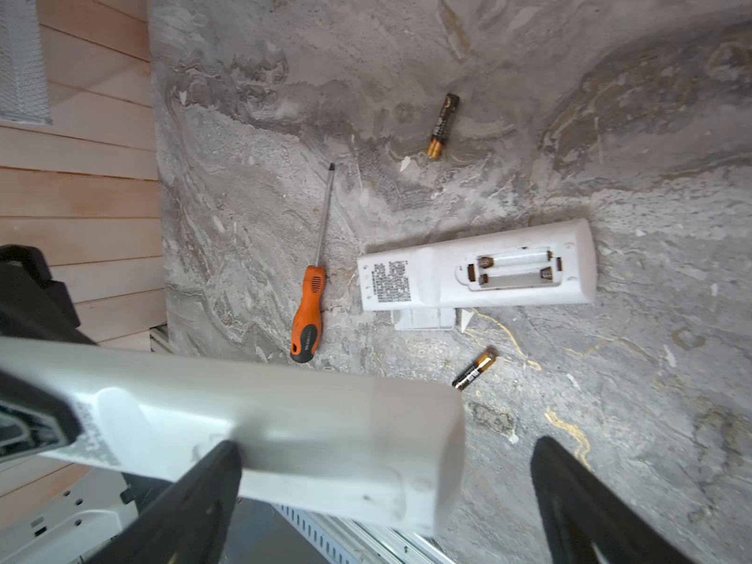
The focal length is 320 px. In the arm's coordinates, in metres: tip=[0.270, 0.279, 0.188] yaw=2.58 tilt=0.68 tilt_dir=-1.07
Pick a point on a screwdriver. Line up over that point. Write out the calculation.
Screwdriver: pixel (309, 324)
Going straight down, the gripper lands at: (380, 457)
Gap right in the picture: about -0.197 m
Gap up in the picture: about -0.033 m, after correcting for the viewing angle (in raw pixels, the point is above the landing spot)
Picture right, in the arm's axes = (cos(yaw), sin(yaw)) = (cos(2.58), sin(2.58)) = (-0.846, 0.533)
Picture up, in the arm's axes = (-sin(yaw), cos(yaw)) = (-0.533, -0.846)
Move = gap right * picture right + gap up * picture up = -0.197 * (-0.846, 0.533) + (-0.033) * (-0.533, -0.846) = (0.184, -0.077) m
Goal = tip + move = (0.270, 0.279) + (0.184, -0.077) = (0.454, 0.202) m
Length of the move = sqrt(0.184^2 + (-0.077)^2) = 0.199 m
Lined up already (within 0.02 m)? 0.199 >= 0.02, so no
